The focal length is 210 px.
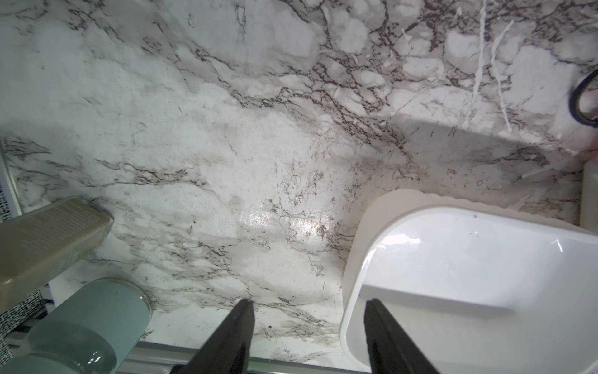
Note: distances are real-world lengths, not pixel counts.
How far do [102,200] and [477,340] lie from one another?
40.8cm

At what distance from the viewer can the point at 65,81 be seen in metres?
0.168

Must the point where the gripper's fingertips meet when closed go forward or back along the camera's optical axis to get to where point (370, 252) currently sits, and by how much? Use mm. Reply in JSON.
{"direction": "forward", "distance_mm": 46}

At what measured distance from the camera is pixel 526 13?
0.494 ft

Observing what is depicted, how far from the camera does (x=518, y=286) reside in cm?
23.2

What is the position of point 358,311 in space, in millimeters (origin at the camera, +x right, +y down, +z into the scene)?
(53, 114, 212)

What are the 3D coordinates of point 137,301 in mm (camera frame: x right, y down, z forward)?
(-186, 114, 230)

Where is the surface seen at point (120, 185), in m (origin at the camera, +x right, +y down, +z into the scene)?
(-0.178, -0.004, 0.200)

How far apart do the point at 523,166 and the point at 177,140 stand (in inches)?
12.30

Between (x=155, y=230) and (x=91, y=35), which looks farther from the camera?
(x=155, y=230)

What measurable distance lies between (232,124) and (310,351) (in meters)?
0.284

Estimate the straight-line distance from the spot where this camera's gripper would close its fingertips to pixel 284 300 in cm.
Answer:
17.3

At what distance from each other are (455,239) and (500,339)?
120mm

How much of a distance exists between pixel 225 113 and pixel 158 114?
5.7cm

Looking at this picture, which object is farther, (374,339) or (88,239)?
(88,239)

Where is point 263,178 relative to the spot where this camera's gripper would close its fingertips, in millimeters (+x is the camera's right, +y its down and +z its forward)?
(-40, -61, 101)

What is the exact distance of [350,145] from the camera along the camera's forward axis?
0.606ft

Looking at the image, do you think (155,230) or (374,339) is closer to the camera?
(374,339)

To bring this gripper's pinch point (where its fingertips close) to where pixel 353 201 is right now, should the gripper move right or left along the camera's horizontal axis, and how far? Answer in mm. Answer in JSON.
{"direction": "right", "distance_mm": 46}

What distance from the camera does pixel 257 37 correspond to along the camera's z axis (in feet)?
0.516

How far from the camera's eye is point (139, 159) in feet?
0.627

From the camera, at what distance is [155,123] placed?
0.589 ft

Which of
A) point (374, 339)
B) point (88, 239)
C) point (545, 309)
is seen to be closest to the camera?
point (374, 339)

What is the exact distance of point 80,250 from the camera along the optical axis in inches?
7.27

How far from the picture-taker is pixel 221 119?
0.178 metres

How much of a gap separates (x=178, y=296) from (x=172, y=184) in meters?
0.136

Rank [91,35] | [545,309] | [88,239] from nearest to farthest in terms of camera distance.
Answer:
[91,35], [88,239], [545,309]
